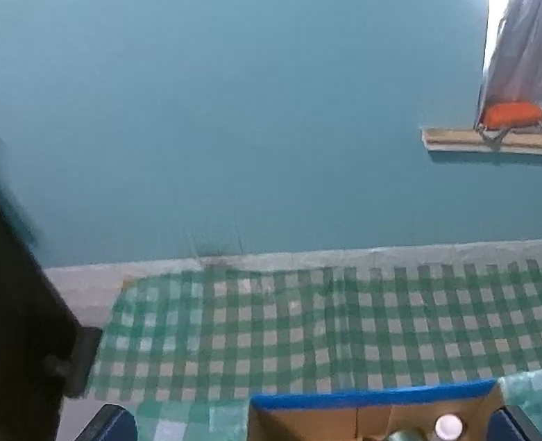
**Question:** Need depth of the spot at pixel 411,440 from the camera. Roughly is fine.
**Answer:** 35cm

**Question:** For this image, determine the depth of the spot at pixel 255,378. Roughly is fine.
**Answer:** 85cm

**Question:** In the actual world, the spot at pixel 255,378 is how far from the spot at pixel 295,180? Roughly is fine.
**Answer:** 42cm

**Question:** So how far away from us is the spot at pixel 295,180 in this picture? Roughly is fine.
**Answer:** 88cm

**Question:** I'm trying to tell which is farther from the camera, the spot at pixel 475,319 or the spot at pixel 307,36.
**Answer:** the spot at pixel 475,319

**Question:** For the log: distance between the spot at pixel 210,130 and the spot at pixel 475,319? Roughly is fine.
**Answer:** 70cm

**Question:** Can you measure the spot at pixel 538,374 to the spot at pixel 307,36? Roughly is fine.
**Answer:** 61cm

